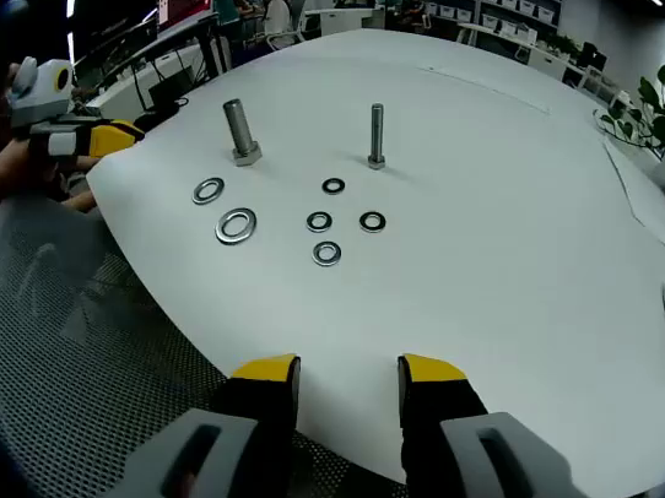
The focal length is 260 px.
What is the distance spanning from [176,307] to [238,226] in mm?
82

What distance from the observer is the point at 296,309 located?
0.156 metres

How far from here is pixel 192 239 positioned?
197 mm

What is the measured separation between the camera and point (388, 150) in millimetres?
243

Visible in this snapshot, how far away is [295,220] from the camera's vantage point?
0.198 meters

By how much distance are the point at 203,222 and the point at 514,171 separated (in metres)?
0.315

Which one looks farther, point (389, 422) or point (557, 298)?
point (557, 298)

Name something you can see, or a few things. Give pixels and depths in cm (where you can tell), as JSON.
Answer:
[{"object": "thick stud", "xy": [238, 130], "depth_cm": 22.3}, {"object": "large washers", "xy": [234, 225], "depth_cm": 20.1}, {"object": "thin stud", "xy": [378, 136], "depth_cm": 20.3}, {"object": "white mesh chair", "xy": [88, 357]}]

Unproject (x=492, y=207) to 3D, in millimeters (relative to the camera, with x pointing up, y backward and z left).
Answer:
(35, -190, -137)

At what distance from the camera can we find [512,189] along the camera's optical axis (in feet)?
0.661

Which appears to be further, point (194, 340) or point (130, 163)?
point (130, 163)

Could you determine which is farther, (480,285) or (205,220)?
(205,220)

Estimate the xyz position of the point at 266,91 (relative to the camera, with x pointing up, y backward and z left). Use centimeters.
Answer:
(27.4, -38.0, 11.6)

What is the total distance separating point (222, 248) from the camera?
0.620 ft

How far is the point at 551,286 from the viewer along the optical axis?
5.61 inches

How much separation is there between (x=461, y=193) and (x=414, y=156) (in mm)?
63

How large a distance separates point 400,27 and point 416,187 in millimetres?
4543

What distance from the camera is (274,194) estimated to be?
0.218 meters
